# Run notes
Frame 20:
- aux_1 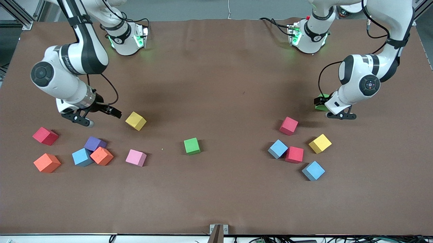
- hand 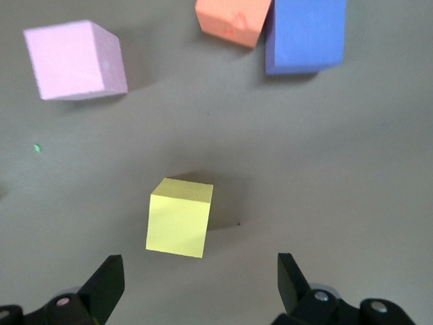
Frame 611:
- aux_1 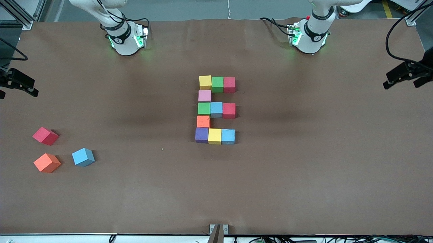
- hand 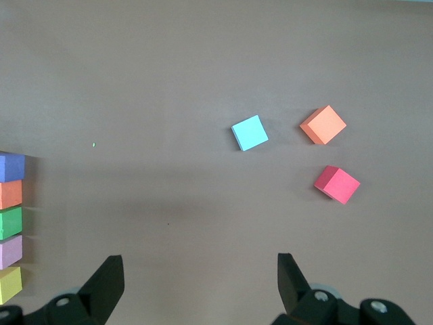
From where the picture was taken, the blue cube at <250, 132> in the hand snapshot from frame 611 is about 0.565 m away.
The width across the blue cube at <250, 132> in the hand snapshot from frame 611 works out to 0.064 m.
